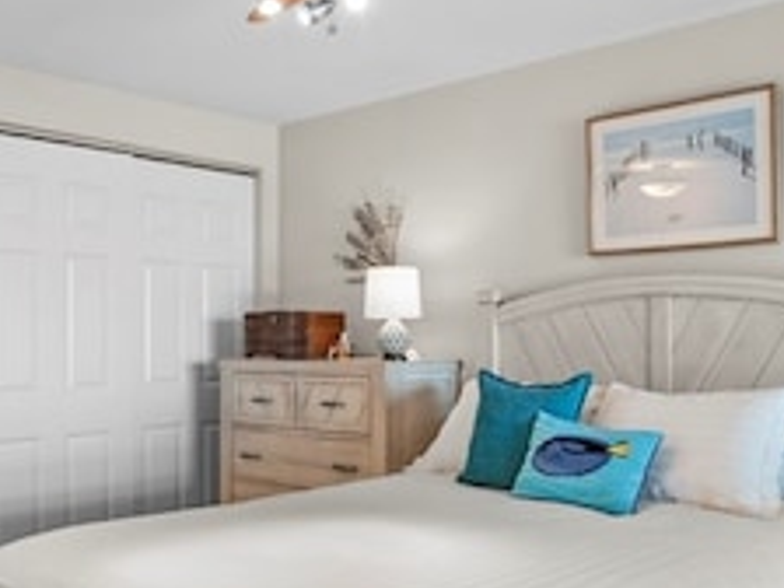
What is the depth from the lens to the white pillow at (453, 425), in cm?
339.5
